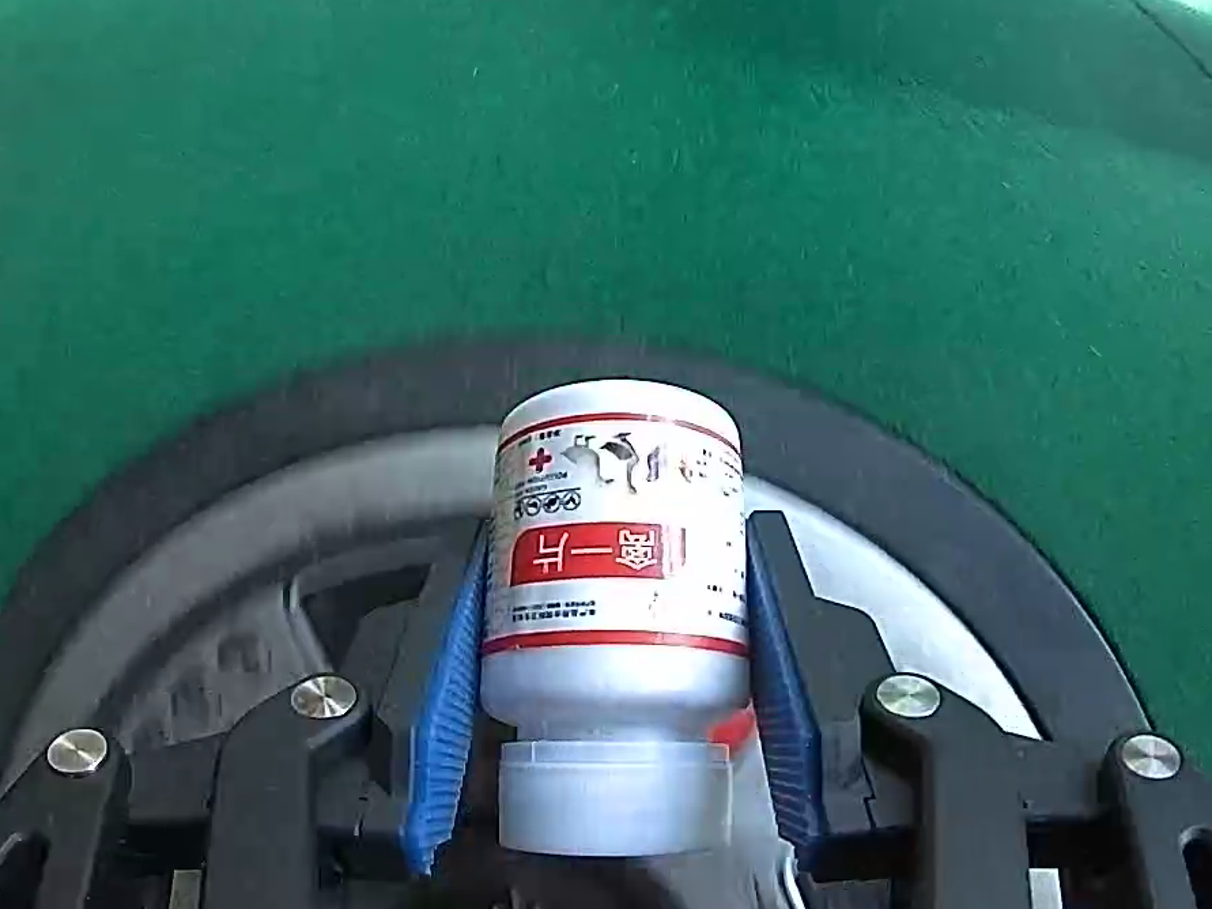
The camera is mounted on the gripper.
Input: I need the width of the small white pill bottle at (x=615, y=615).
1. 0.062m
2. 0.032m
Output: 2
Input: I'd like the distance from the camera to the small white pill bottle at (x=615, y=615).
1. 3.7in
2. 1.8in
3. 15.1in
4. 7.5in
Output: 1
